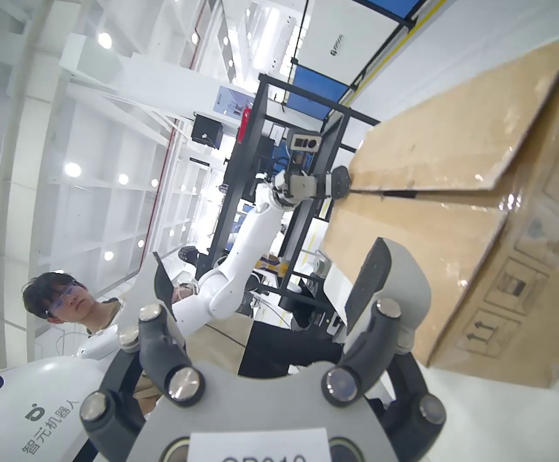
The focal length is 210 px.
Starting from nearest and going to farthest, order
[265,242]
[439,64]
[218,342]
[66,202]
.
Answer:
[265,242], [218,342], [439,64], [66,202]

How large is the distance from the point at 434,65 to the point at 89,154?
4480 millimetres

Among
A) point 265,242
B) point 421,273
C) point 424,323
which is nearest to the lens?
point 421,273

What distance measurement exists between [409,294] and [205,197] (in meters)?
5.664

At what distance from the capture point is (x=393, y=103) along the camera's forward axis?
2011 millimetres

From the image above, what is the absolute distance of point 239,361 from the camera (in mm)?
810

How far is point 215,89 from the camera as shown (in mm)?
3519

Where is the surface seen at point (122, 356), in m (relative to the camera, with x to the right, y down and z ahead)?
(-0.053, 0.044, 0.072)

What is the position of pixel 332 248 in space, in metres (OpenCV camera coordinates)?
(0.102, 0.033, 0.372)

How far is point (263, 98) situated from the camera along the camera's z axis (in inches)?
31.71

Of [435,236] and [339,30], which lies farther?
[339,30]

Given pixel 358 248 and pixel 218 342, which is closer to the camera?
pixel 358 248

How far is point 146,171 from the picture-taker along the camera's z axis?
435.7cm

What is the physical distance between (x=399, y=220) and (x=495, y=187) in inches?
3.90

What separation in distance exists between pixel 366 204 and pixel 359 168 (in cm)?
9.0

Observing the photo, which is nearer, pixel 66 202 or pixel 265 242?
pixel 265 242

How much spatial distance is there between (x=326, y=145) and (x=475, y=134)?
873 mm

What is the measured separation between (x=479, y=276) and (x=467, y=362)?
6.7 centimetres

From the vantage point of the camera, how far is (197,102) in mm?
3497

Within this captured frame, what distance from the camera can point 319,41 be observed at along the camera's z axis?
2562mm

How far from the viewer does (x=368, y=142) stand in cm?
36.0

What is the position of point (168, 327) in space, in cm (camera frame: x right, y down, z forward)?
(-3.7, 3.4, 7.4)

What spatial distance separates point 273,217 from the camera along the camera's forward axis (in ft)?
1.700
